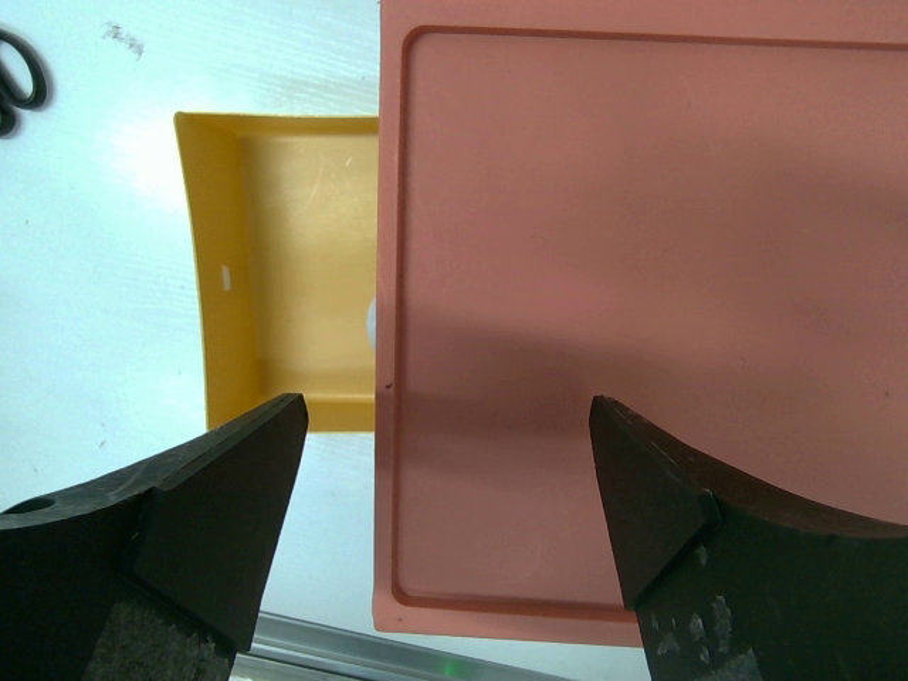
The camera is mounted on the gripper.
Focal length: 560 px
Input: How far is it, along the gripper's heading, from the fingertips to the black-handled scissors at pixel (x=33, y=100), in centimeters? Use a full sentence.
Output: Projected onto the approach axis, the distance from the fingertips to the black-handled scissors at pixel (x=33, y=100) comes to 25.3 centimeters.
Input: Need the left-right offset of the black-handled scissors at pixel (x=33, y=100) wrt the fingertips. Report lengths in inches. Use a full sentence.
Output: To be in line with the black-handled scissors at pixel (x=33, y=100), the fingertips should slide 10.5 inches left.
